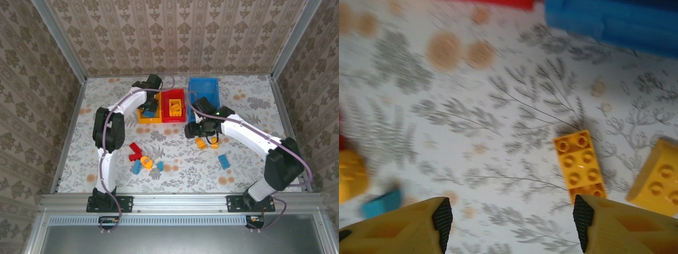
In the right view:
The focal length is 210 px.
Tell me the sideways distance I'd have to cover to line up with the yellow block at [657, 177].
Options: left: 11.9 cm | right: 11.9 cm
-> right: 11.9 cm
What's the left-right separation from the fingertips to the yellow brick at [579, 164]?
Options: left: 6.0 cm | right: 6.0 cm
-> right: 6.0 cm
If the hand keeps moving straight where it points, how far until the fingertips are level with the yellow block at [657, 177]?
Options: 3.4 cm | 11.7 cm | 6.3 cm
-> 6.3 cm
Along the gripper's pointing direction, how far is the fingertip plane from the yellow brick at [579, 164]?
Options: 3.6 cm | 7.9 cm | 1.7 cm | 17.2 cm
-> 7.9 cm
